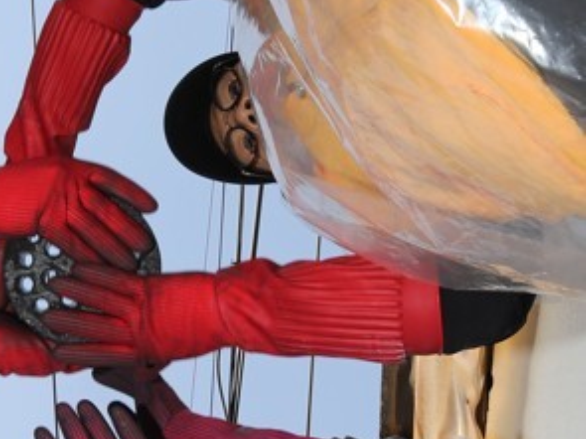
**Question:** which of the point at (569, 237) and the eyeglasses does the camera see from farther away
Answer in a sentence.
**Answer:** Of the point at (569, 237) and the eyeglasses, the one farther from the camera is the eyeglasses.

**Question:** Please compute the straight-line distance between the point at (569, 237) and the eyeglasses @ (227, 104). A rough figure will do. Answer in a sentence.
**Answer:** Between the point at (569, 237) and the eyeglasses @ (227, 104), the distance is 0.6 m.

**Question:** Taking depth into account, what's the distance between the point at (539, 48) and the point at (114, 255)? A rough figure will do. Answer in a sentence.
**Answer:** Between the point at (539, 48) and the point at (114, 255), the distance is 0.6 m.

